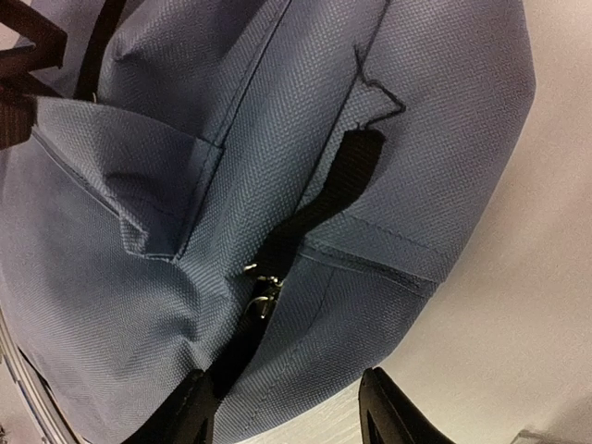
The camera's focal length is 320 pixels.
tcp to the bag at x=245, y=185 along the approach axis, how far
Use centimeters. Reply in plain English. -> Looking down the gripper's axis, the fingertips are behind the bag by 2.1 cm.
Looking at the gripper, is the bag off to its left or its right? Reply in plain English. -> The bag lies to the gripper's left.
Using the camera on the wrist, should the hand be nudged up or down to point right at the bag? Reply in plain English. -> In the camera picture, the jaws need to travel toward the bag by going up.
